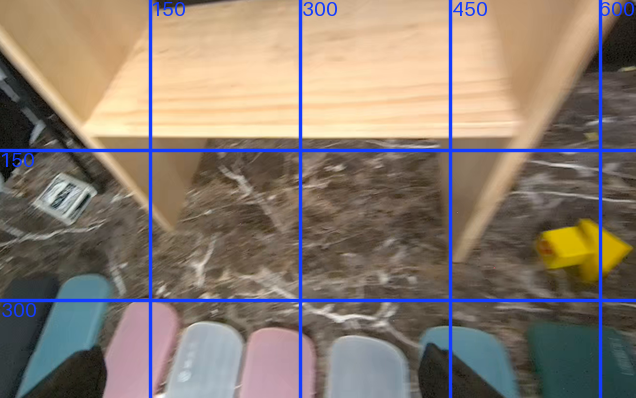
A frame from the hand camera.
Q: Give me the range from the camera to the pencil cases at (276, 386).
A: Approximately 360 millimeters.
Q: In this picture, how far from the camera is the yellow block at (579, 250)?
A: Approximately 395 millimeters.
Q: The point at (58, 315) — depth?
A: Approximately 405 millimeters.
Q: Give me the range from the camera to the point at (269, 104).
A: Approximately 281 millimeters.
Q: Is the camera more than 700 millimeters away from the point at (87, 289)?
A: Nope.
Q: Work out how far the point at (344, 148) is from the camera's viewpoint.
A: Approximately 526 millimeters.
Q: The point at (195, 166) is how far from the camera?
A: Approximately 527 millimeters.
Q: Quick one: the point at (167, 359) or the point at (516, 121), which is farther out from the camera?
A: The point at (167, 359).
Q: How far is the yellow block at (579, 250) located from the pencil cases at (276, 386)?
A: Approximately 339 millimeters.
